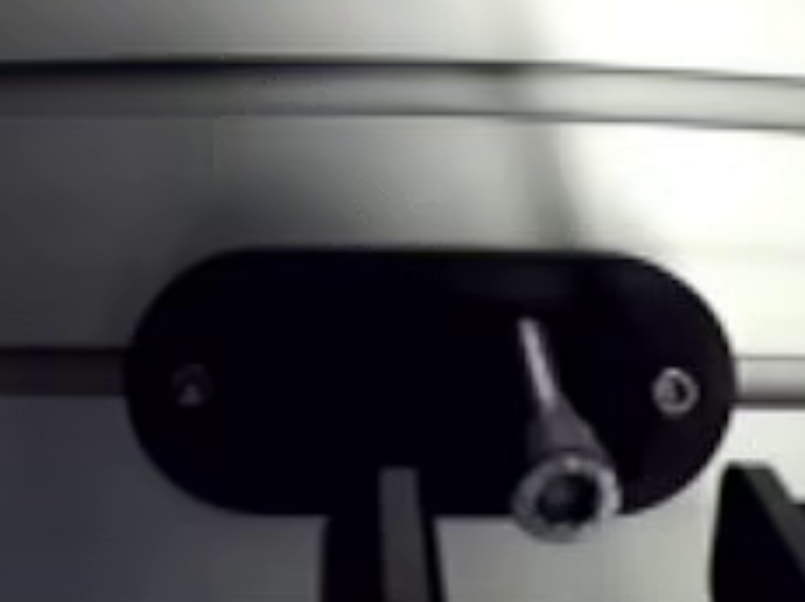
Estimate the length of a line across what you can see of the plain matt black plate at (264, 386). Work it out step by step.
True size ≈ 10.6 cm
Edges: (123, 383), (739, 399)
Apparent size = sqrt((739 - 123)^2 + (399 - 383)^2) = 616 px
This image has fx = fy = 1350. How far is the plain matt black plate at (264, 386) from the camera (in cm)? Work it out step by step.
Depth = focal length * true size / apparent size = 1350 * 10.6 / 616 = 23.2 cm
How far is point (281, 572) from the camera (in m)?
0.24
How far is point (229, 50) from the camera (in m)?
0.22
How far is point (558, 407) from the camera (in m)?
0.20
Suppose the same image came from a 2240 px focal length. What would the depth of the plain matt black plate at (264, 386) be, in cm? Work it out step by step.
Depth = focal length * true size / apparent size = 2240 * 10.6 / 616 = 38.5 cm
